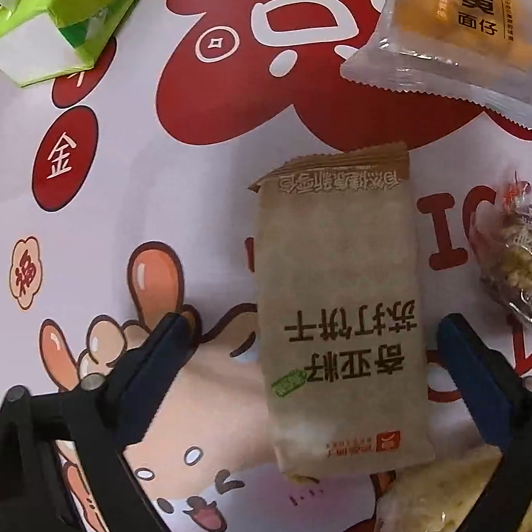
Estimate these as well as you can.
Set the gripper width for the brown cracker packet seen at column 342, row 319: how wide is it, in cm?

5.6

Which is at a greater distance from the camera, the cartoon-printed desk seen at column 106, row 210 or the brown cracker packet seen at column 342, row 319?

cartoon-printed desk

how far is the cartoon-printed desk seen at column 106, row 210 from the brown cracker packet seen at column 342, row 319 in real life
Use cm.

11.4

